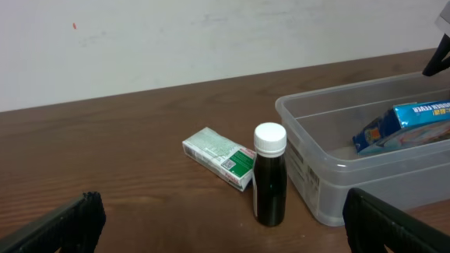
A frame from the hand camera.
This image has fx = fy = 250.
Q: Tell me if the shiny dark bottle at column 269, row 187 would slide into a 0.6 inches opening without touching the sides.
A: No.
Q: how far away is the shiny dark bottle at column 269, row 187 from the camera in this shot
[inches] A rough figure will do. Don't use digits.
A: Ten inches.
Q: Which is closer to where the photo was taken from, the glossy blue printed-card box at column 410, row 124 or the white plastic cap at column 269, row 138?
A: The white plastic cap.
